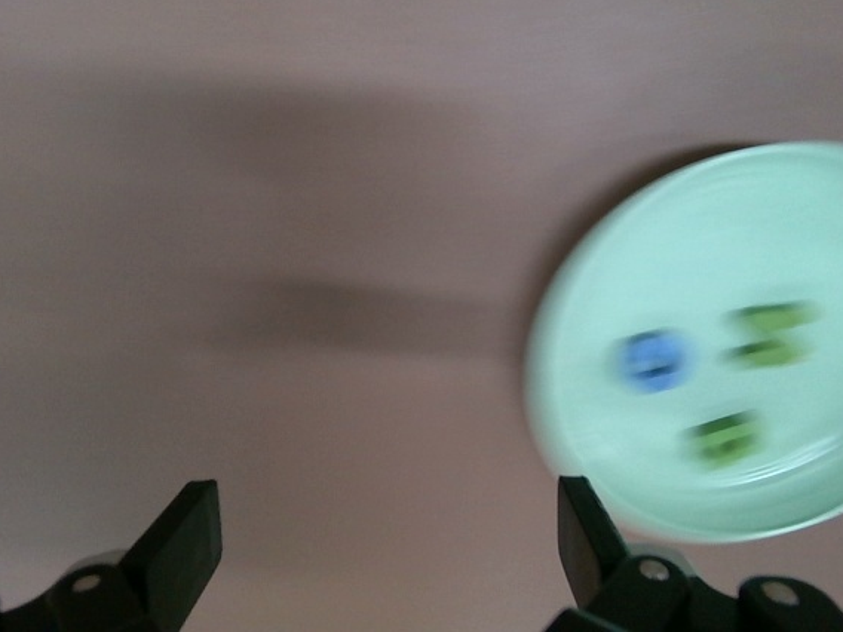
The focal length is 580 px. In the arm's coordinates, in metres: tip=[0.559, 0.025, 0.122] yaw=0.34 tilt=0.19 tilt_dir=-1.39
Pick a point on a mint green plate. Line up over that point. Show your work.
Mint green plate: pixel (711, 368)
Going straight down, the gripper lands at: (409, 324)
Error right in the image: about 0.151 m
Error up in the image: about -0.024 m
Image right, in the arm's axes = (cos(yaw), sin(yaw)) = (cos(0.34), sin(0.34)) = (0.943, 0.333)
Image up, in the arm's axes = (-sin(yaw), cos(yaw)) = (-0.333, 0.943)
Move = error right * image right + error up * image up = 0.151 * (0.943, 0.333) + (-0.024) * (-0.333, 0.943) = (0.150, 0.028) m
New position = tip + move = (0.559, 0.025) + (0.150, 0.028) = (0.709, 0.053) m
Length of the move = sqrt(0.150^2 + 0.028^2) = 0.153 m
Already lined up (within 0.02 m)? 0.153 >= 0.02, so no
